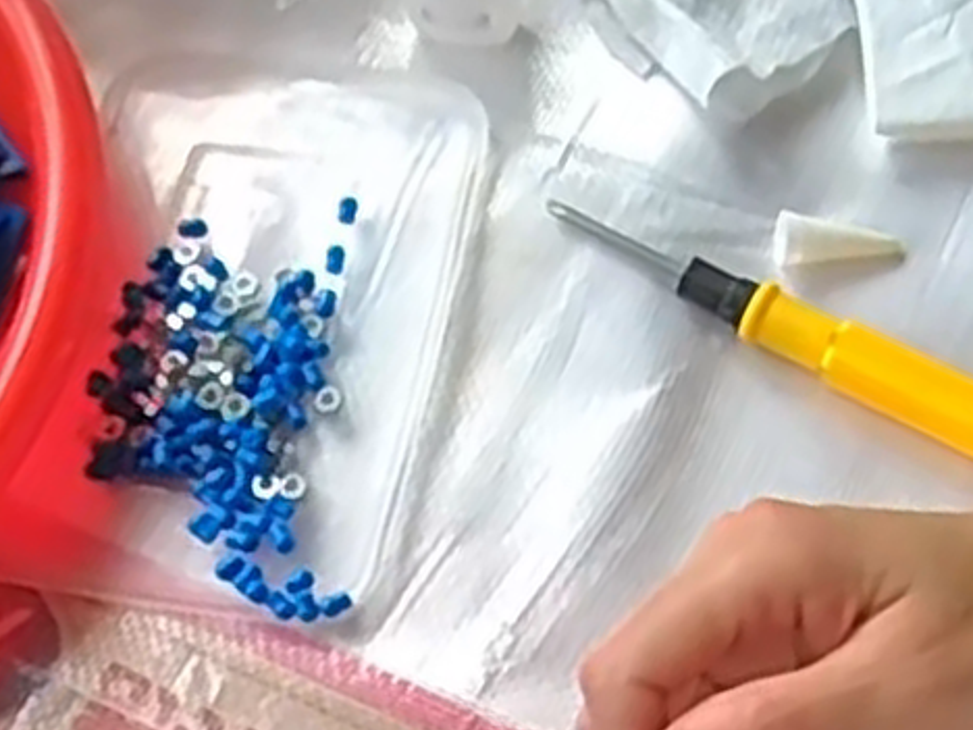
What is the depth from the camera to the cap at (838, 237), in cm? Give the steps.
Opposite edges: (771, 246), (905, 246)
Actual span parallel to the image plane ~ 3.8 cm
Span in pixels = 905 - 771 = 134 px
Focal length ~ 1510 px
Distance = focal length * actual span / span in pixels = 1510 * 3.8 / 134 = 42.8 cm
